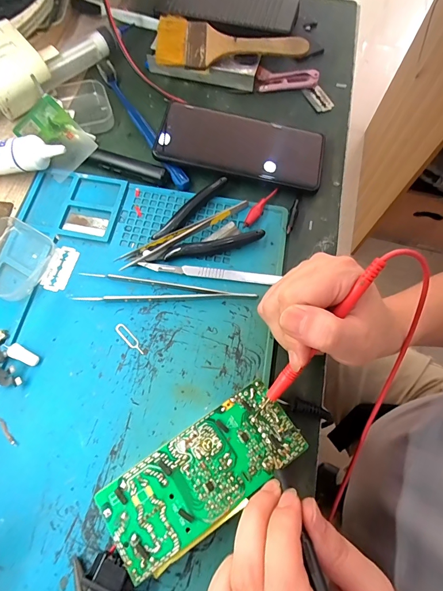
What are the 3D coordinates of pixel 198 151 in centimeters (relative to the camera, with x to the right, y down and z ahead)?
(-2.2, -14.2, 32.9)

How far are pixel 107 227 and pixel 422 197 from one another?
3.175 ft

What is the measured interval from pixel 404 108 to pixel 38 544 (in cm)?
131.6

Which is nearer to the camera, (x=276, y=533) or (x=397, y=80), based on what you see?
(x=276, y=533)

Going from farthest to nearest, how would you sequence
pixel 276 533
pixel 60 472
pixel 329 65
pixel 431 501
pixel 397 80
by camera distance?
pixel 397 80 > pixel 329 65 > pixel 431 501 > pixel 60 472 > pixel 276 533

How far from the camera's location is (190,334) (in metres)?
0.277

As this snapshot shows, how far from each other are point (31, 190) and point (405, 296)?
35.3cm

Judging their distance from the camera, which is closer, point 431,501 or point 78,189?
point 431,501

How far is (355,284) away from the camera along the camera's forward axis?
202mm

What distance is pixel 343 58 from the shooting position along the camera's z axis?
393 millimetres

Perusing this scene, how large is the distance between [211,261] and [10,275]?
0.174 metres

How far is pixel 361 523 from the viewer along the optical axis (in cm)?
34.4

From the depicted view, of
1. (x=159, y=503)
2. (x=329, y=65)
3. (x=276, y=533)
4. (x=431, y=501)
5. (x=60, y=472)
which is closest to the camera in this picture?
(x=276, y=533)

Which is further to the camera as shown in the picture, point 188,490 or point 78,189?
point 78,189

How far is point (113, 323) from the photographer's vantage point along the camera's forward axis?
27.9 centimetres

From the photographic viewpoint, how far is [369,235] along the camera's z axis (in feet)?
3.846

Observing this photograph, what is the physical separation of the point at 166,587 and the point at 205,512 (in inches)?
2.29

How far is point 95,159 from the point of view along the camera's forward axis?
329mm

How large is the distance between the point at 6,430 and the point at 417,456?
34.6cm

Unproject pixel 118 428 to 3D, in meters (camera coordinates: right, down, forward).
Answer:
(-0.078, 0.100, 0.250)

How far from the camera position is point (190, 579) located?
0.715 feet

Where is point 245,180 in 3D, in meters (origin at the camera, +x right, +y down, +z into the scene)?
(0.023, -0.112, 0.326)

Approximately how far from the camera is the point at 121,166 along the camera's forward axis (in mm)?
327
